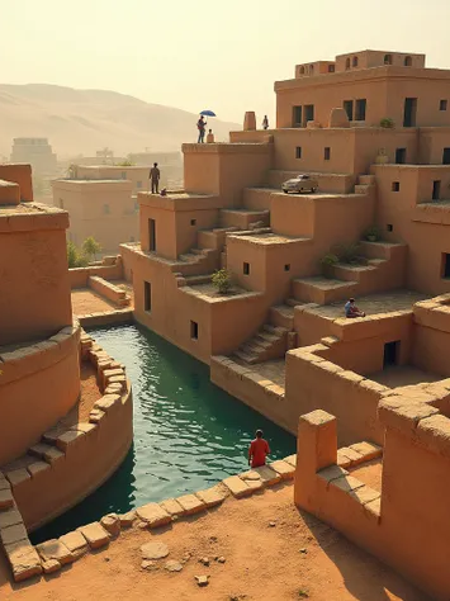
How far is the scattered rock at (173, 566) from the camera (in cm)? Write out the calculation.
Opposite edges: (164, 566), (183, 566)
True span ≈ 27.1 cm
Span in the image = 183 - 164 = 19 px
Focal length ≈ 590 px
Distance = focal length × true span / span in the image = 590 × 27.1 / 19 = 841.5 cm
